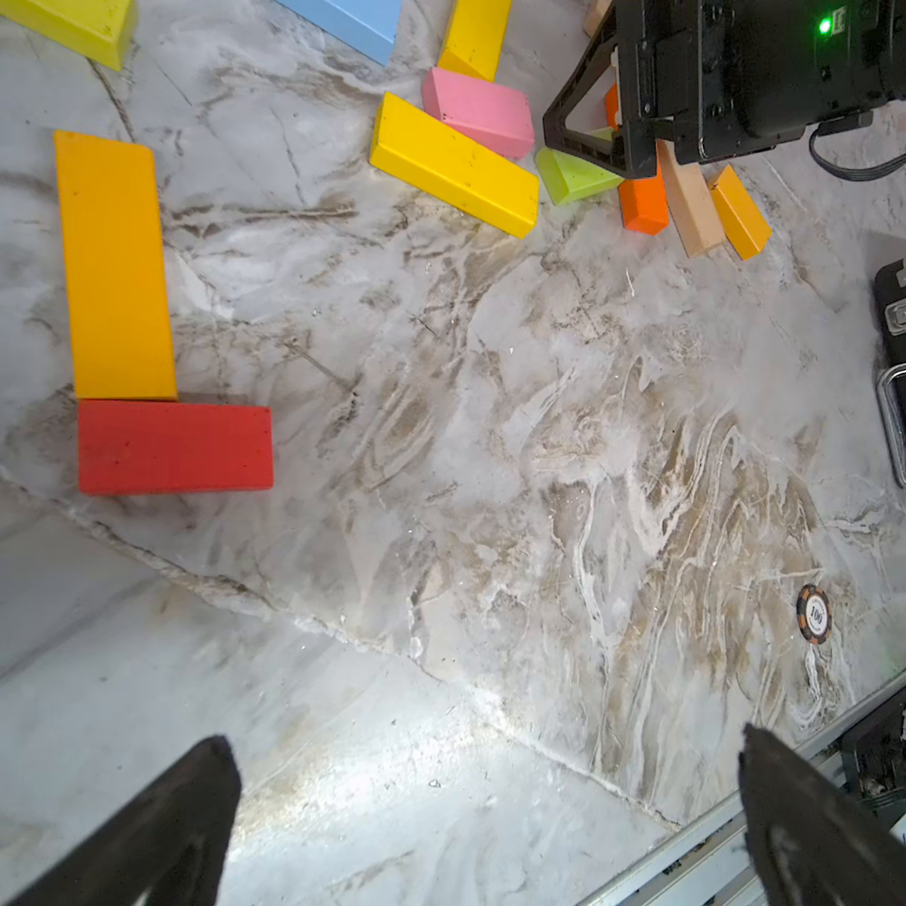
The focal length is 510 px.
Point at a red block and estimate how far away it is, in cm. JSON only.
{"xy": [149, 448], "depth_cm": 17.9}
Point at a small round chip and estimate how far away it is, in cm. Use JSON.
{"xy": [814, 611], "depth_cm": 38.3}
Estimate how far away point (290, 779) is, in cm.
19.8
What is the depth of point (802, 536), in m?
0.39
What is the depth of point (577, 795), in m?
0.26
